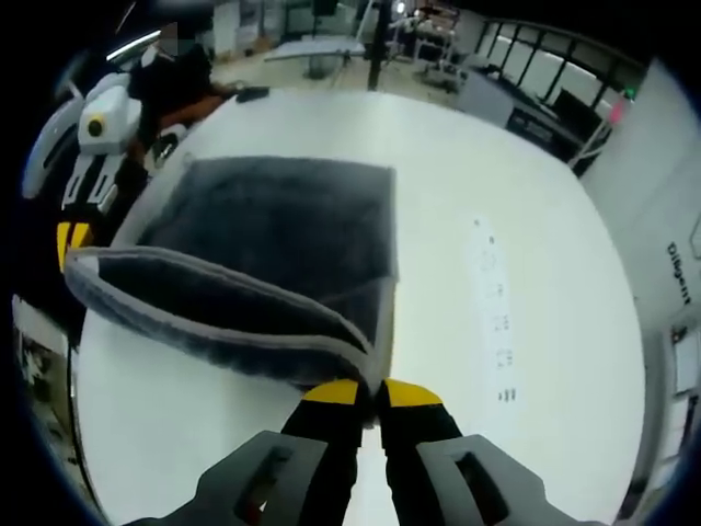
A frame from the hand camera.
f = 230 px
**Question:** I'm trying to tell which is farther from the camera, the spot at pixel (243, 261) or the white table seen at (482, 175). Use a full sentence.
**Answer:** Comparing how far the spot at pixel (243, 261) and the white table seen at (482, 175) are from the camera, the farther is the white table seen at (482, 175).

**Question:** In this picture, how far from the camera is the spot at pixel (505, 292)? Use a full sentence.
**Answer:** The camera is separated from the spot at pixel (505, 292) by 25.3 cm.

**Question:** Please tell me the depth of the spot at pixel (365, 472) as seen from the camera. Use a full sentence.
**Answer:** The distance between the camera and the spot at pixel (365, 472) comes out to 14.8 cm.

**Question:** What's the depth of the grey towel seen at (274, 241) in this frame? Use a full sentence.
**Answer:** The grey towel seen at (274, 241) is at a depth of 23.4 cm.

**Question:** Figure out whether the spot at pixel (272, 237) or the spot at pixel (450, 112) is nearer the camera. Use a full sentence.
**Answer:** Between the spot at pixel (450, 112) and the spot at pixel (272, 237), the lens is nearest to the spot at pixel (272, 237).

